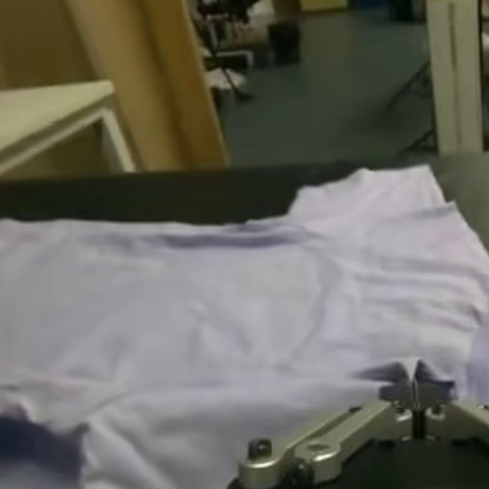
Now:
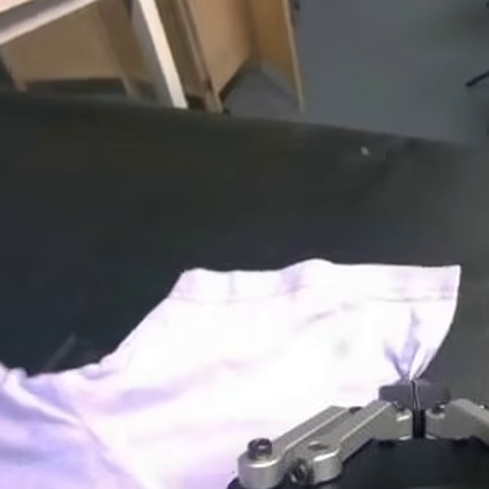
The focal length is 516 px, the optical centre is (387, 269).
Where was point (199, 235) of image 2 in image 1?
[221, 221]
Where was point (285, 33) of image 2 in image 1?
[215, 148]
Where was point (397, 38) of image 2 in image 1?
[313, 142]
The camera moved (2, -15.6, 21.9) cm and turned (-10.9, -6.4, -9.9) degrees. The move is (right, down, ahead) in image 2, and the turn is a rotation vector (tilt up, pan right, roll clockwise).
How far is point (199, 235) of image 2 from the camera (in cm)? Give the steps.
Same point in image 1: (221, 221)
Lens distortion: small
Without the rotation = (221, 221) rotated by (10.9, 6.4, 9.9) degrees = (296, 98)
Disparity in y = 98 - 235 = -137 px
Pixels from centre = 98 - 269 = -171 px
Depth = (focal length * move down - pixels from centre * move ahead) / disparity = (516 * (-15.6) - (-171) * 21.9) / (-137) = (-8049.6 - (-3744.9)) / (-137) = -4304.7 / (-137) = 31.4 cm
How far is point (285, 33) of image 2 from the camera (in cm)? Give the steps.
Same point in image 1: (215, 148)
Lens distortion: small
Without the rotation = (215, 148) rotated by (10.9, 6.4, 9.9) degrees = (300, 19)
Disparity in x = 300 - 285 = 15 px
Pixels from centre = 300 - 387 = -87 px
Depth = (focal length * move right - pixels from centre * move ahead) / disparity = (516 * 2 - (-87) * 21.9) / 15 = (1032 - (-1905.3)) / 15 = 2937.3 / 15 = 195.8 cm
